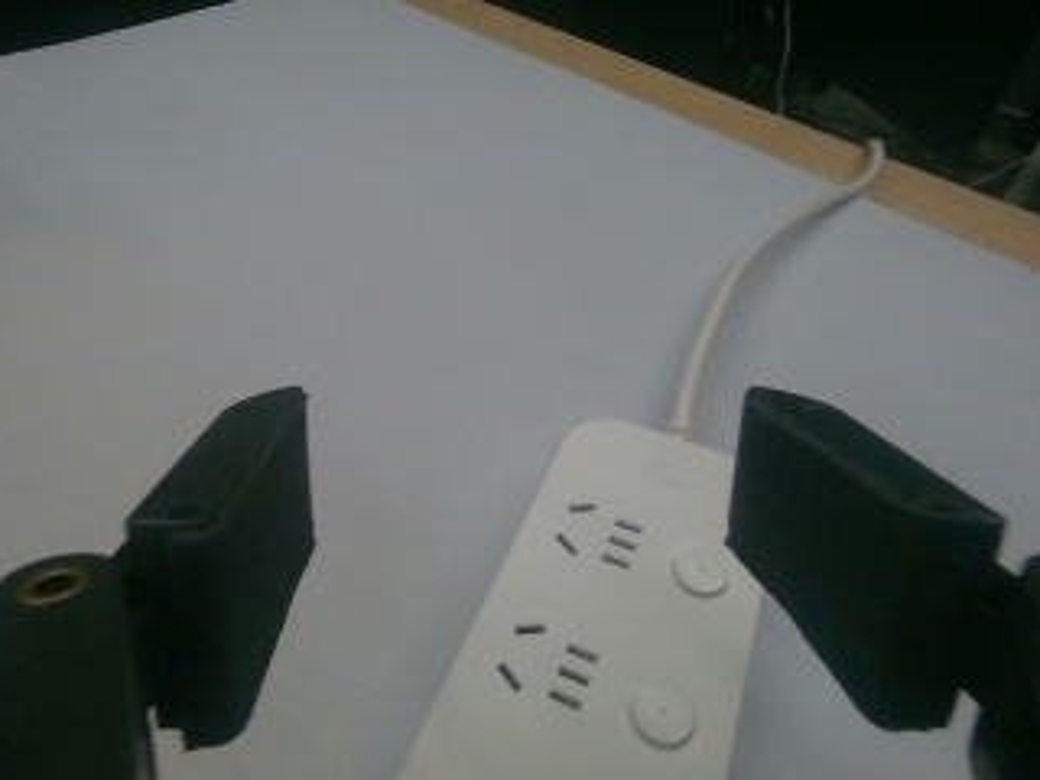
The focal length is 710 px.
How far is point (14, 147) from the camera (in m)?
0.420
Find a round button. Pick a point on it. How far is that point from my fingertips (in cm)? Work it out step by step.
Where the fingertips would meet: at (500, 430), depth ≈ 11.2 cm
Round button: at (661, 713), depth ≈ 16.4 cm
Forward = object depth - fingertip depth = 16.4 - 11.2 = 5.2 cm
Right of the fingertips ≈ 4.2 cm
Down from the fingertips ≈ 6.9 cm
Straight-line distance = sqrt(forward^2 + right^2 + down^2) = sqrt(5.2^2 + 4.2^2 + 6.9^2) = 9.6 cm
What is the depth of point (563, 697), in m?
0.168
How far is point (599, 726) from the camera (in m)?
0.164
